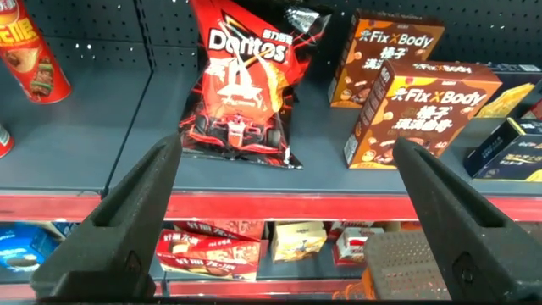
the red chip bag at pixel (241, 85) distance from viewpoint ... 35.5 centimetres
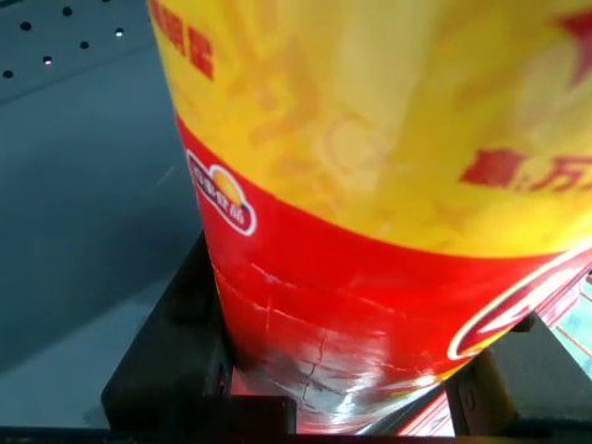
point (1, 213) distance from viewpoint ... 22.4 centimetres
